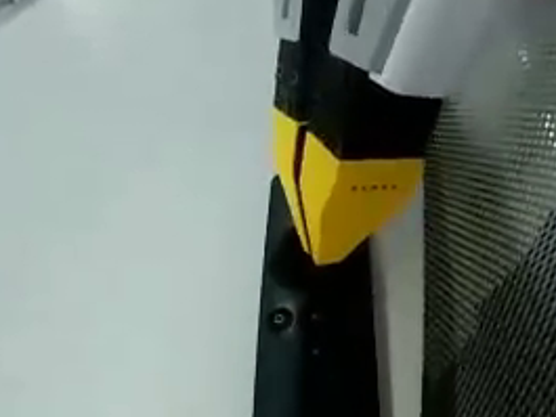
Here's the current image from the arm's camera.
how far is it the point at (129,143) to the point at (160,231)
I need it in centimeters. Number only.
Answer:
6.9
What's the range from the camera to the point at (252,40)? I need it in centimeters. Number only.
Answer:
29.3
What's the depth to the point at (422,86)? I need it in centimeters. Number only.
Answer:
8.0
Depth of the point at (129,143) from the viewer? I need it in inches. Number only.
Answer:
9.2
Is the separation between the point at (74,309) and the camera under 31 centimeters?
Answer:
Yes.
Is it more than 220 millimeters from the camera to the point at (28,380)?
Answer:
No.
